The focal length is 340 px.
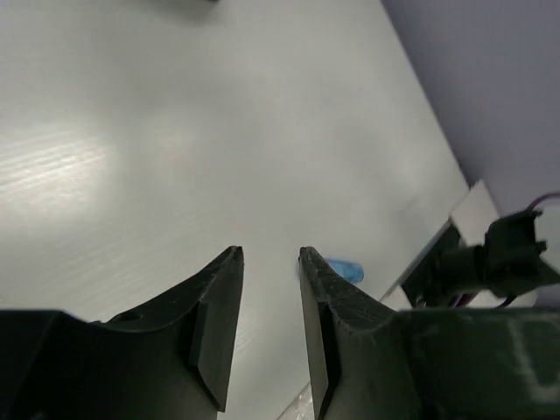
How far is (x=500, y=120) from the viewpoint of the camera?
0.618 metres

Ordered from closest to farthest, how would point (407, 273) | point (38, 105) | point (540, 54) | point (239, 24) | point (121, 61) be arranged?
1. point (38, 105)
2. point (121, 61)
3. point (239, 24)
4. point (407, 273)
5. point (540, 54)

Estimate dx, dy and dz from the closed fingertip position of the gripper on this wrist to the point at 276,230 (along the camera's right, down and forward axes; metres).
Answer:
(0.000, -0.001, 0.180)

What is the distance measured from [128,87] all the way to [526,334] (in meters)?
0.307

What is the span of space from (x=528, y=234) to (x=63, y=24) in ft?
1.589

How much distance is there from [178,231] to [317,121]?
22.9 cm

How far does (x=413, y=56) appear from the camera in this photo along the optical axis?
0.670 metres

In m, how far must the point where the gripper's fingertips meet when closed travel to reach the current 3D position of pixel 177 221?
0.144

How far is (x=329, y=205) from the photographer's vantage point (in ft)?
1.266

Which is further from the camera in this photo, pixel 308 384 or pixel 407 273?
pixel 407 273

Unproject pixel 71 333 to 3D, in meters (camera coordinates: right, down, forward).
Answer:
(-0.025, 0.014, 0.040)

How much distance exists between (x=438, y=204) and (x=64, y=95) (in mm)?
517

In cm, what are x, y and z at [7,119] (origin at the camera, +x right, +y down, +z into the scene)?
(-17.7, -6.2, 21.8)

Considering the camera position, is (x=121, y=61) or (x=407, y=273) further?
(x=407, y=273)

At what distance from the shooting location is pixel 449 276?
46.4 centimetres

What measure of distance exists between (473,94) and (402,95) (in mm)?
164

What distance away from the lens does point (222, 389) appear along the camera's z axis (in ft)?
0.370

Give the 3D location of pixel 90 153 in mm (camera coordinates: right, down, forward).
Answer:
(-138, -44, 244)

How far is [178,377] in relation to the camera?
0.069m

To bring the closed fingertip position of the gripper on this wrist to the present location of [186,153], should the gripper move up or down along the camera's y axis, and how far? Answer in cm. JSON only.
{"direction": "up", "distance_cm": 6.9}

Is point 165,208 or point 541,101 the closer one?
point 165,208

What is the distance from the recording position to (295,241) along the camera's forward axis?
0.341m

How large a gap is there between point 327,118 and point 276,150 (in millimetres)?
107

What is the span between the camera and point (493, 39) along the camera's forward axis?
1.904 feet

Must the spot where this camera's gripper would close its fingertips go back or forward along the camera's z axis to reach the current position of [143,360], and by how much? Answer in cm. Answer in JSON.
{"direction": "back", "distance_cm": 9.7}

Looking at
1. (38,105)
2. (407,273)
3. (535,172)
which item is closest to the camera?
(38,105)

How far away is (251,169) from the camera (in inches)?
13.04
